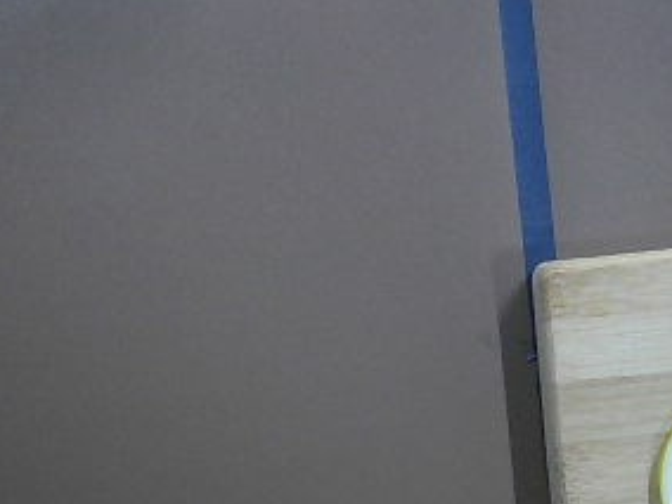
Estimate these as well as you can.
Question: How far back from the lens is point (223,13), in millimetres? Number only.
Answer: 346

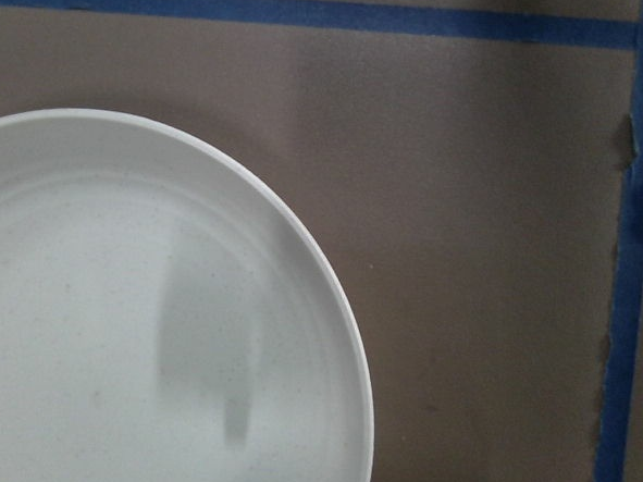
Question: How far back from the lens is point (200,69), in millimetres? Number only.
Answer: 188

